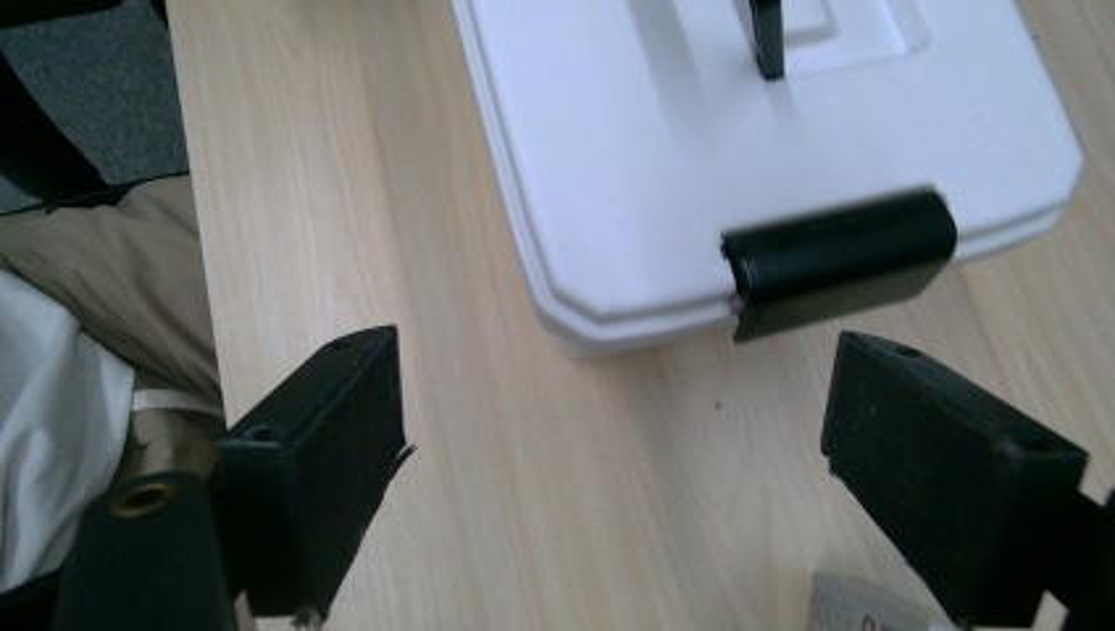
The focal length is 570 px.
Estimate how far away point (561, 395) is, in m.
0.297
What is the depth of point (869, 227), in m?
0.157
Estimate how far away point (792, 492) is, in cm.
29.3
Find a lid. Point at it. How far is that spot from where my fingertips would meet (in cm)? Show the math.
Where the fingertips would meet: pixel (601, 359), depth ~ 11.2 cm
Lid: pixel (685, 145), depth ~ 16.5 cm
Ahead = object depth - fingertip depth = 16.5 - 11.2 = 5.3 cm
Right of the fingertips ~ 2.9 cm
Down from the fingertips ~ -5.8 cm
Distance = sqrt(ahead**2 + right**2 + down**2) = sqrt(5.3**2 + 2.9**2 + (-5.8)**2) = 8.4 cm
